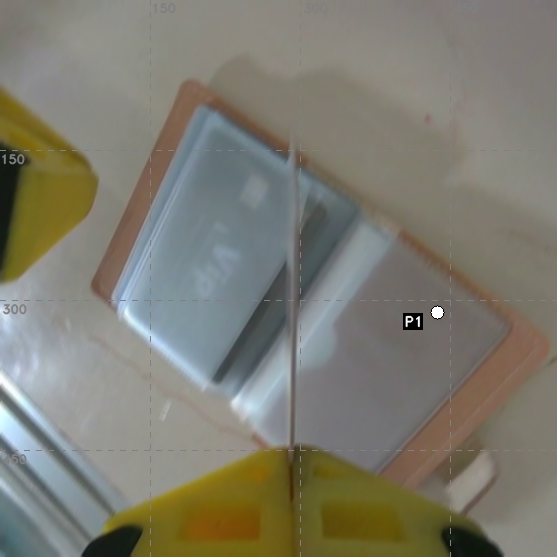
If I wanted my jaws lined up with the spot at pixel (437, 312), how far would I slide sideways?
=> 5 centimetres right
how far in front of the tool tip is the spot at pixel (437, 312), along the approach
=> 7 centimetres
